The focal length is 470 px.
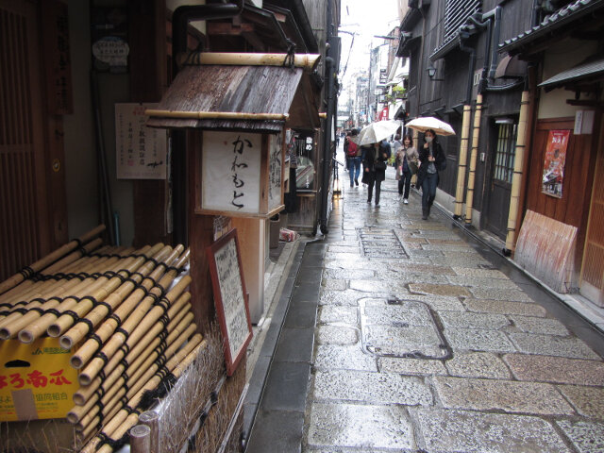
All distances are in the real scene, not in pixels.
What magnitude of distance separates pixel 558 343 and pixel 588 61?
14.2ft

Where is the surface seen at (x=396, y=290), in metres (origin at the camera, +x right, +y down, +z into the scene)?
(1.76, 1.18, 8.73)

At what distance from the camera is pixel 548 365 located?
19.5 feet

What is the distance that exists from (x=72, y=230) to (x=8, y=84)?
4.25ft

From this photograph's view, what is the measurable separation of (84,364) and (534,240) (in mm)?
9306

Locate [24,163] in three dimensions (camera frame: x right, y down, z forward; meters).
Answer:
(-1.95, -0.44, 3.29)

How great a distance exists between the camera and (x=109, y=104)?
4.33 m

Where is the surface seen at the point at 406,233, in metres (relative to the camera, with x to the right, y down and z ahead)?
(3.00, 0.20, 13.52)

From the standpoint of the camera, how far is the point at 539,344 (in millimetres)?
6535

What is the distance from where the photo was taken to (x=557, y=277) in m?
8.53

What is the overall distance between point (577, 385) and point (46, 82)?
6233 mm

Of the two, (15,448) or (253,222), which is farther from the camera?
(253,222)

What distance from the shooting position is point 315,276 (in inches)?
370

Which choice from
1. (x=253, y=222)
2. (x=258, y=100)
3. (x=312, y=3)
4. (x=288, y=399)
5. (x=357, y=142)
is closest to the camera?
(x=258, y=100)

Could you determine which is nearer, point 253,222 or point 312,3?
point 253,222

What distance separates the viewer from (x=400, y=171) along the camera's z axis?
2020 centimetres

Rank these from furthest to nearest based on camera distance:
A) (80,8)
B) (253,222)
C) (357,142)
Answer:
(357,142) > (253,222) > (80,8)

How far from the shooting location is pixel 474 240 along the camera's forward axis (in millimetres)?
13000

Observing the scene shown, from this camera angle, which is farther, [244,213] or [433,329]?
[433,329]

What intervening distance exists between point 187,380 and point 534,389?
4207 millimetres

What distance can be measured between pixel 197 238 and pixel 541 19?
9598 mm

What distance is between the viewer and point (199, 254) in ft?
12.4

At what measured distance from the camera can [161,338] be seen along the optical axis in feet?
10.7
